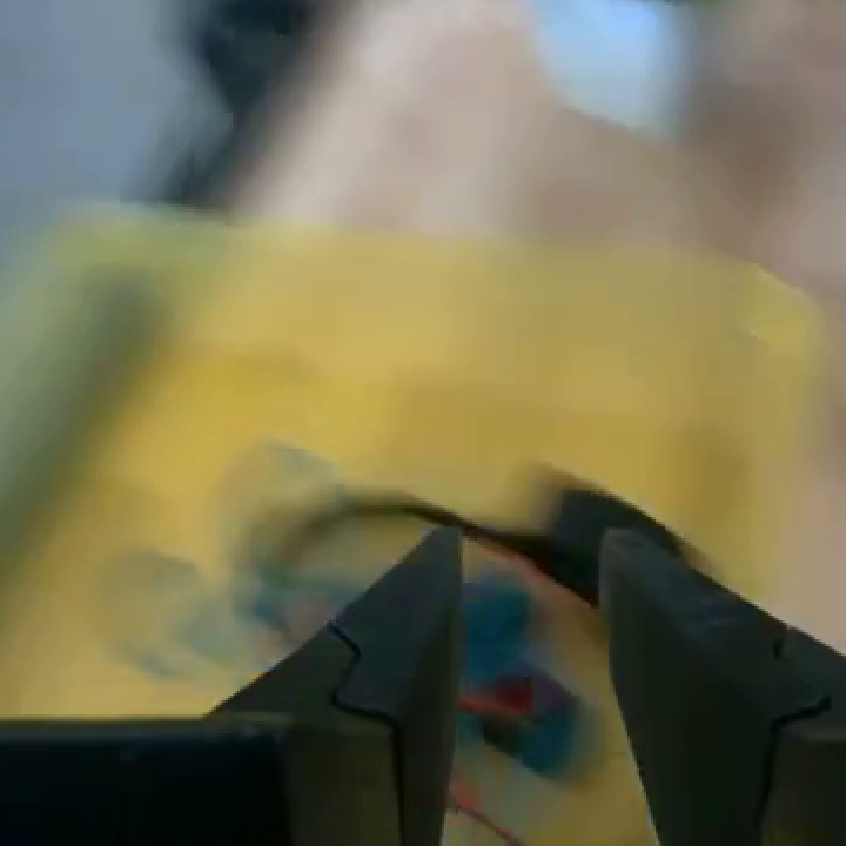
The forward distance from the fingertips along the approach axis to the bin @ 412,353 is 16 cm.
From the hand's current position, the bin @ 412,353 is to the left.
